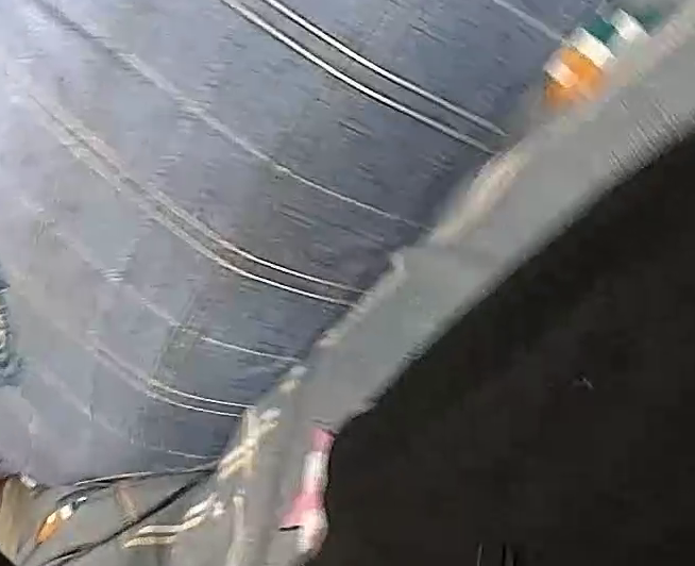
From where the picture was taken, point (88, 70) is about four hundred twenty-seven millimetres away.
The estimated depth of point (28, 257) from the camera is five hundred twenty millimetres.
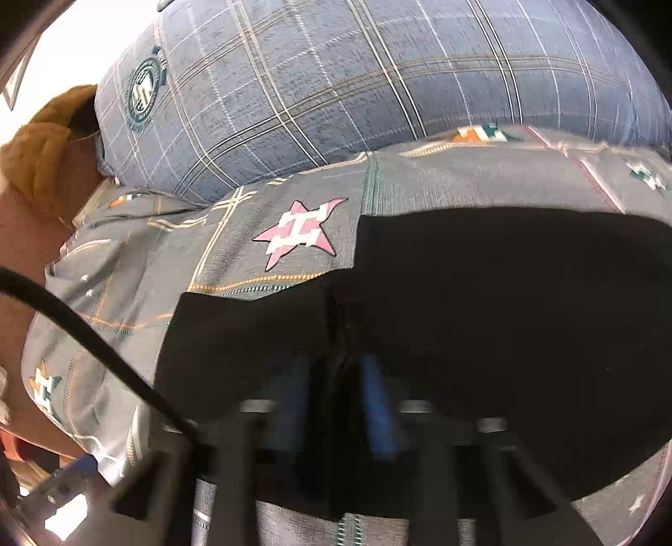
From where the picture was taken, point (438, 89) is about two hundred thirty-three millimetres away.
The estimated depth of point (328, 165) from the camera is three hundred twenty-four millimetres.
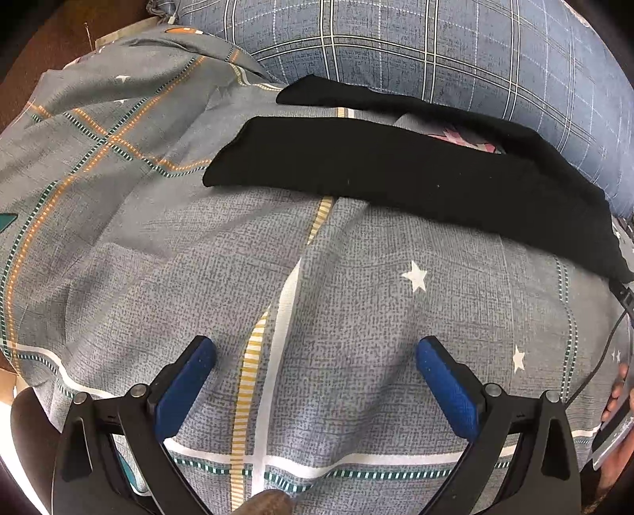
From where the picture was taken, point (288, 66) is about two hundred eighty-seven millimetres away.
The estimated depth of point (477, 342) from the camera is one hundred six millimetres.
